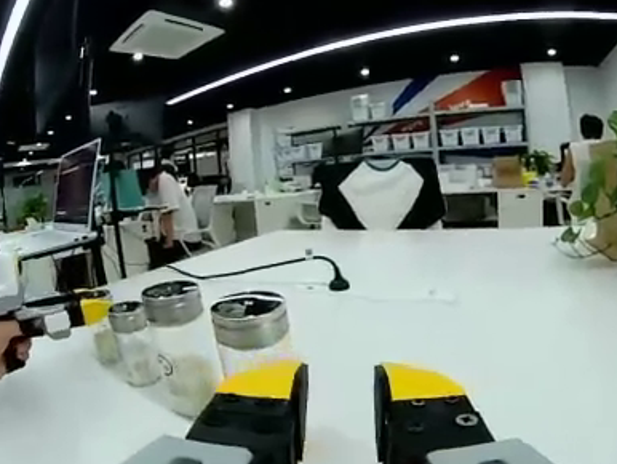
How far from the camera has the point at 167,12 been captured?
7.774 feet

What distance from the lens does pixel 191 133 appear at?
18.801 feet

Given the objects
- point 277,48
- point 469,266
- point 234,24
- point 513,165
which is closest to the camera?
point 469,266

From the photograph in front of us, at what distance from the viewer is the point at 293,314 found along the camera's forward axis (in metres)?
0.509

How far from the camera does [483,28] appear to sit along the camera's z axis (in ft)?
11.277

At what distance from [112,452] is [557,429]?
1.190 ft

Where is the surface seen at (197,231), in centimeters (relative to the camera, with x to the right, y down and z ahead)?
(-88.3, 0.1, 258.7)

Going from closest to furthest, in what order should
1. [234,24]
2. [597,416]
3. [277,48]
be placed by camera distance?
[597,416]
[234,24]
[277,48]

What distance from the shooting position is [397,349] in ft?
1.212

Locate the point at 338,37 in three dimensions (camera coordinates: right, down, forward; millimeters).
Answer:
(336, -2492, 3825)

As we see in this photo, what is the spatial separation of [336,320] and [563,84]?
17.107 feet

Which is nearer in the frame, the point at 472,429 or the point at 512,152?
the point at 472,429

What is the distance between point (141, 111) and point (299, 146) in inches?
149.85

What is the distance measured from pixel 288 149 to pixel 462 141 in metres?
2.884

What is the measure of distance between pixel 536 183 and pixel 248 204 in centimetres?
312.2

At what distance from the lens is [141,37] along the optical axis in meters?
2.607

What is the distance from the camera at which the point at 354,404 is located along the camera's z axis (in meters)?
0.281

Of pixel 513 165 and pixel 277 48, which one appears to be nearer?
pixel 513 165

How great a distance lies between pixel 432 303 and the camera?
48.4 cm

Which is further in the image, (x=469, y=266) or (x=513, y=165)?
(x=513, y=165)

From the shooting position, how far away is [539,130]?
3.769 m

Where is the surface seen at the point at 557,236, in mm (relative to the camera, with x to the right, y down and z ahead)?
(685, 21, 755)

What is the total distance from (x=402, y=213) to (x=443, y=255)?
47.8 cm
